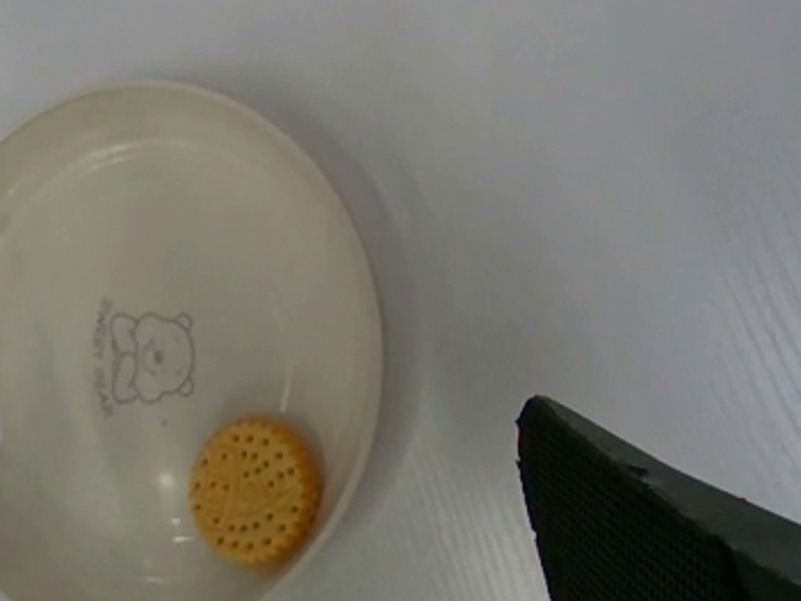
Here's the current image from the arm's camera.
- Fingertips to the food, what's the distance?
A) 5.9 inches
B) 3.9 inches
- A)
